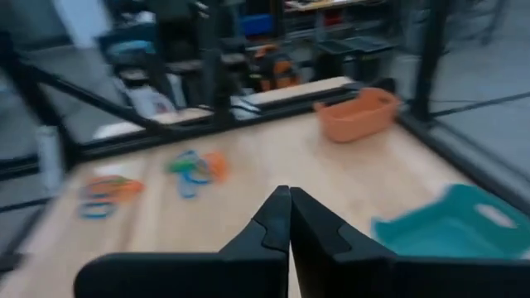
Does a move to the right take the gripper away from the orange basket @ [359, 117]? Format: JSON
Answer: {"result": false}
For the orange basket @ [359, 117] to end up at the corner teal basket @ [468, 226], does it shift right or left? Format: JSON
Answer: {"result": "right"}
Ignoring horizontal offset, is the orange basket @ [359, 117] down or up from the corner teal basket @ [468, 226] in the frame? Format: JSON
Answer: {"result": "up"}
depth check: moving the orange basket @ [359, 117] to the corner teal basket @ [468, 226], does it go closer to the camera or farther from it? Format: JSON
Answer: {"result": "closer"}
